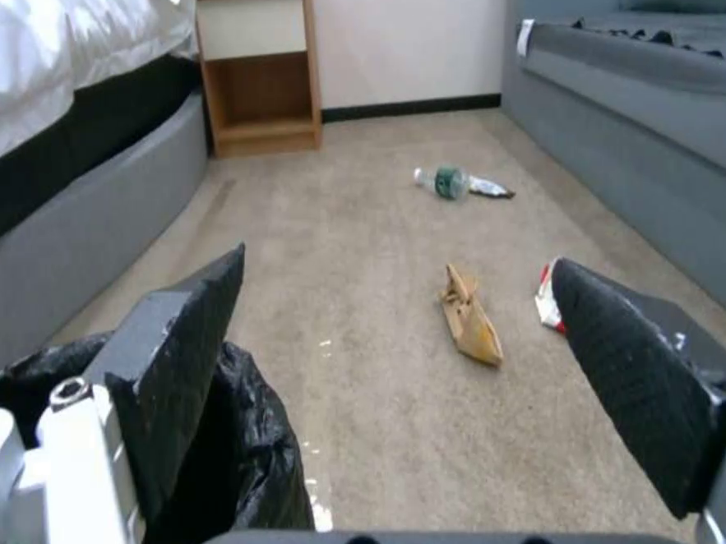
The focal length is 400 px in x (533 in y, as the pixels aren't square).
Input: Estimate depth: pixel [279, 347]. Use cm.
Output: 73 centimeters.
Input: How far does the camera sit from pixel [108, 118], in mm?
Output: 951 millimeters.
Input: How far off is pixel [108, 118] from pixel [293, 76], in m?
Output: 0.91 meters.
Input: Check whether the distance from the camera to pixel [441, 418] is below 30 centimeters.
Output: No.
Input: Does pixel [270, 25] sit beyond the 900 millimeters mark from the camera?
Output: Yes.
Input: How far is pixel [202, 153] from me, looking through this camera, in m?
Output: 1.42 meters.
